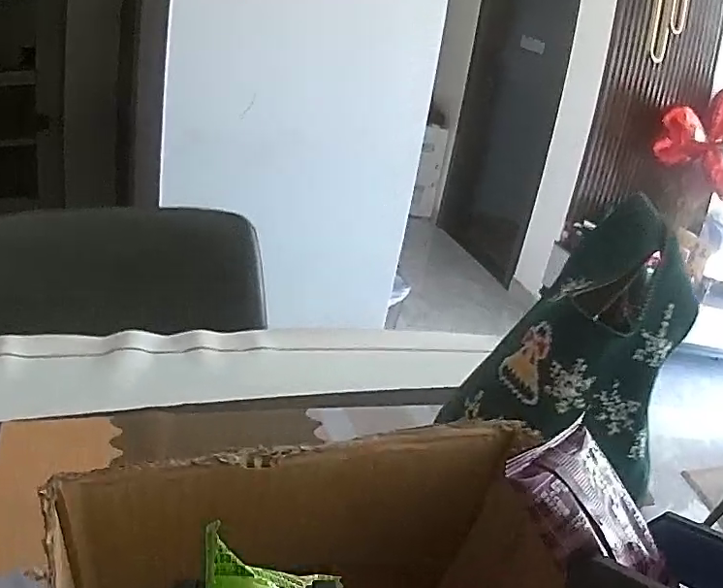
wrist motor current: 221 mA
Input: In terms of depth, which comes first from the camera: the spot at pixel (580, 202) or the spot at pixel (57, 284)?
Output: the spot at pixel (57, 284)
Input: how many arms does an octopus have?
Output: eight arms
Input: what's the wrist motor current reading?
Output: The wrist motor current is 221 mA.
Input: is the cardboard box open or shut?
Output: open at the top
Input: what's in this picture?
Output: An open cardboard box with a green packet and a purple packet, with a dark green knitted item with a snowflake pattern, a dark chair and a room with a doorway behind.
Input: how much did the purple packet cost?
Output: can't tell from a photo
